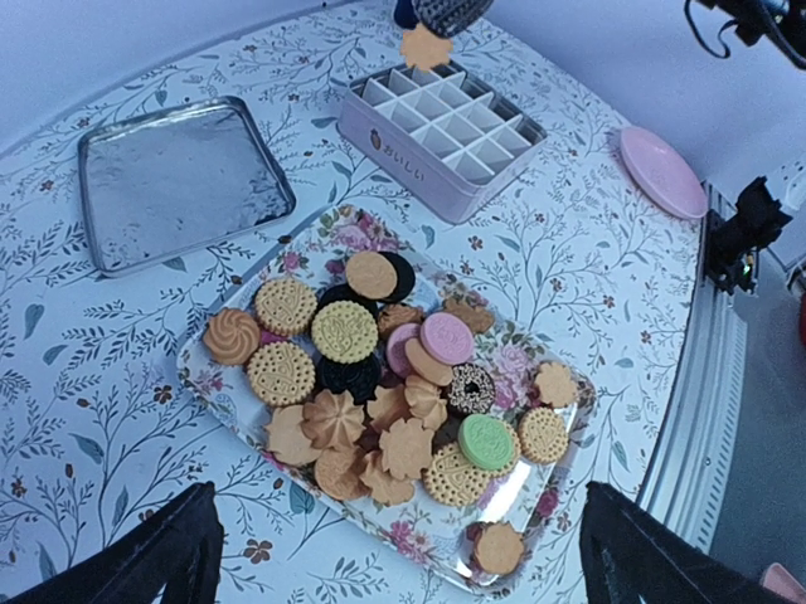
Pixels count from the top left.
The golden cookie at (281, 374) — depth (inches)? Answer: 11.3 in
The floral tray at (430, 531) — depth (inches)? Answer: 10.7 in
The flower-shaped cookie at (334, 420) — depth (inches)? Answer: 10.5 in
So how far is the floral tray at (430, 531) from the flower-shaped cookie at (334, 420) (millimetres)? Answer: 107 mm
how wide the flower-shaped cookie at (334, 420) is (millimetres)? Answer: 37 mm
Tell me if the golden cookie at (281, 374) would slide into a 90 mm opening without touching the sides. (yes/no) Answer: yes
